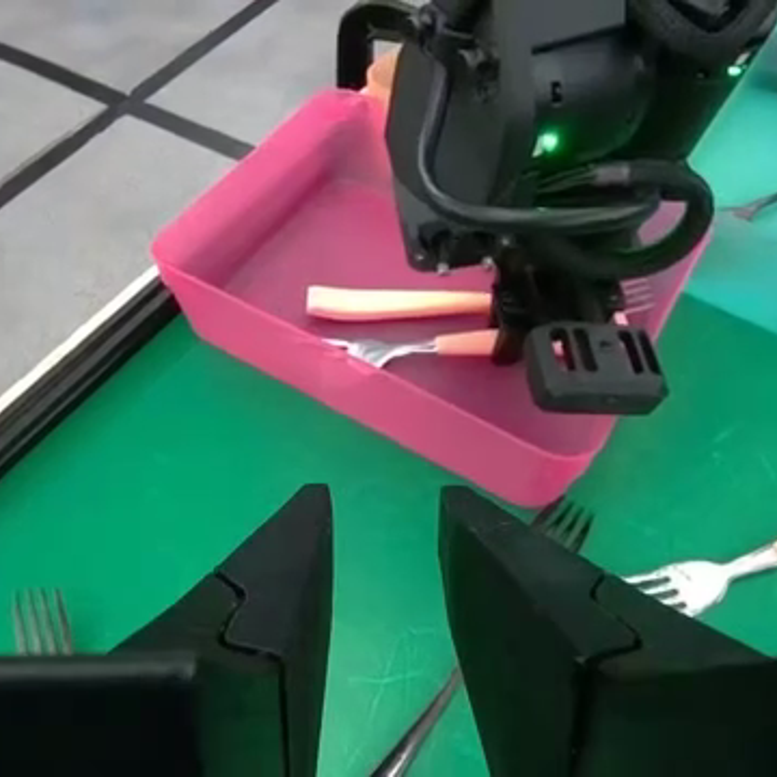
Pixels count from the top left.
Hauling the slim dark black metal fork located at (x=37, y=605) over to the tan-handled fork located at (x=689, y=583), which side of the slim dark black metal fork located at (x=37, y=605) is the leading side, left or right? right
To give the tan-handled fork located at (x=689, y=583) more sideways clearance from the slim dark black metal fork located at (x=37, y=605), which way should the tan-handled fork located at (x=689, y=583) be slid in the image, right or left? right
